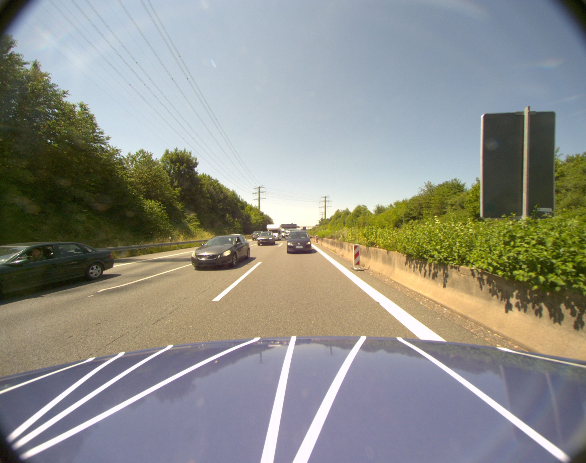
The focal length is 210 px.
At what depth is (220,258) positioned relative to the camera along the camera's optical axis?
338 inches

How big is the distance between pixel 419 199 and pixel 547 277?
49.7 m

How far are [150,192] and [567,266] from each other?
1598 inches

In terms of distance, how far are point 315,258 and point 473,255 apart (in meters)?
8.99

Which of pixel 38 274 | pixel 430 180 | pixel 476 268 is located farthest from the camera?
pixel 430 180

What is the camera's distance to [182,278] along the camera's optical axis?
783 centimetres

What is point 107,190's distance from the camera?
20141mm

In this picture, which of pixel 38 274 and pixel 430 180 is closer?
pixel 38 274

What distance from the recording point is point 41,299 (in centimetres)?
571

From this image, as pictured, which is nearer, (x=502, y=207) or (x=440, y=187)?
(x=502, y=207)

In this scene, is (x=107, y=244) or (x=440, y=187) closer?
(x=107, y=244)

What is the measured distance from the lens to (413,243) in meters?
5.04

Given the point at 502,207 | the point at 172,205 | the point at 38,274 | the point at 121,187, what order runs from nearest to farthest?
the point at 502,207
the point at 38,274
the point at 121,187
the point at 172,205

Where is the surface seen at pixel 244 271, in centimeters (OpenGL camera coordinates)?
(-215, -163, -885)

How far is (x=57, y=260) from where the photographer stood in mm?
7151

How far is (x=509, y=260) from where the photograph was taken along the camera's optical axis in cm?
268

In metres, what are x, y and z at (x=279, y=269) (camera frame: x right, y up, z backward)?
(-0.66, -1.58, -9.22)

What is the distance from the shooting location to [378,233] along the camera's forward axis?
28.3 ft

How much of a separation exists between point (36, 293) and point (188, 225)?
1214 inches

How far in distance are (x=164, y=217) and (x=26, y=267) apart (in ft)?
74.6

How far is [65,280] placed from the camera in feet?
21.0

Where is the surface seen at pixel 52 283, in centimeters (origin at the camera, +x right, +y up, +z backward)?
(-710, -145, -604)

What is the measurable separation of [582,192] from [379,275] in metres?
29.9
